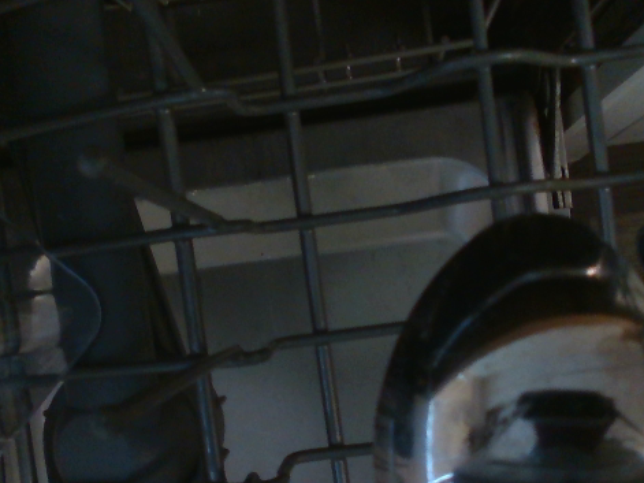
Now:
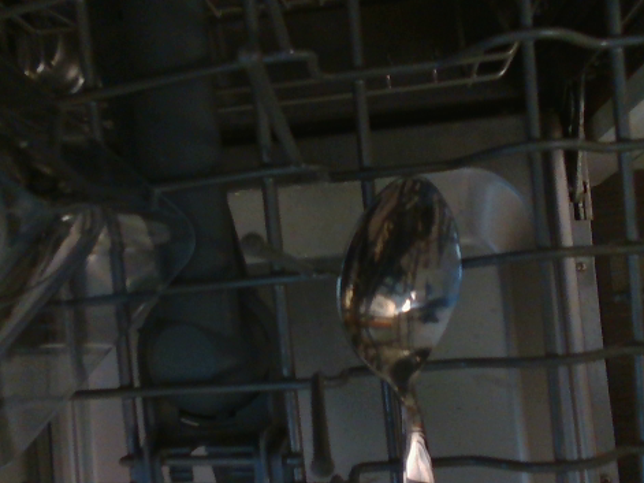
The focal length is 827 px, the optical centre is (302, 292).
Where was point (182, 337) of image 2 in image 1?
[91, 430]
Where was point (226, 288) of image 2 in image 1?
[138, 375]
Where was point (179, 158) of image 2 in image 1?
[78, 216]
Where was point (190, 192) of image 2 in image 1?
[92, 258]
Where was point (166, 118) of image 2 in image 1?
[59, 168]
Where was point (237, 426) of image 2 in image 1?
out of view
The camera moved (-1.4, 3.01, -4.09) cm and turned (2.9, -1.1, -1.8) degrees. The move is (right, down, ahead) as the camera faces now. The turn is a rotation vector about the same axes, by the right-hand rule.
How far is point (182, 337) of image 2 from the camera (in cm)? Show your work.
Match in image 1: (91, 430)
Lens distortion: small
Without the rotation = (91, 430) rotated by (-2.9, 1.1, 1.8) degrees = (101, 466)
Parallax in y = 466 - 337 = 129 px
Pixels from centre = 466 - 292 = 174 px
Depth = (focal length · move down - pixels from centre · move ahead) / parallax = (827 · 3.01 - 174 · (-4.09)) / 129 = (2489.27 - (-711.66)) / 129 = 3200.93 / 129 = 24.8 cm
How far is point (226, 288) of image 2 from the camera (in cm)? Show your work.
Match in image 1: (138, 375)
Lens distortion: small
Without the rotation = (138, 375) rotated by (-2.9, 1.1, 1.8) degrees = (150, 412)
Parallax in y = 412 - 288 = 124 px
Pixels from centre = 412 - 292 = 120 px
Depth = (focal length · move down - pixels from centre · move ahead) / parallax = (827 · 3.01 - 120 · (-4.09)) / 124 = (2489.27 - (-490.8)) / 124 = 2980.07 / 124 = 24.0 cm
